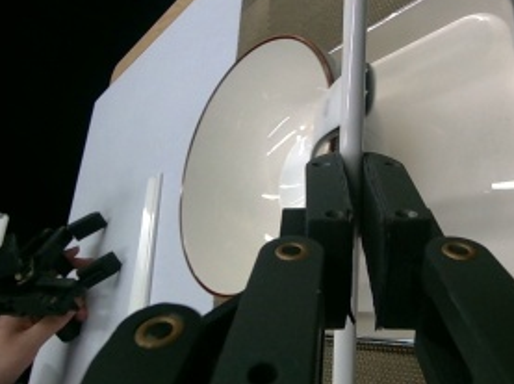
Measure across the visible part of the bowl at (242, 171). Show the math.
Physical size ~ 11.4 cm
Edges: (217, 295), (278, 37)
Size in pixels = sqrt((278 - 217)**2 + (295 - 37)**2) = 265 px
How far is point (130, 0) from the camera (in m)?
1.36
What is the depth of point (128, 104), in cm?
57.6
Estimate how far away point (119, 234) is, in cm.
47.1
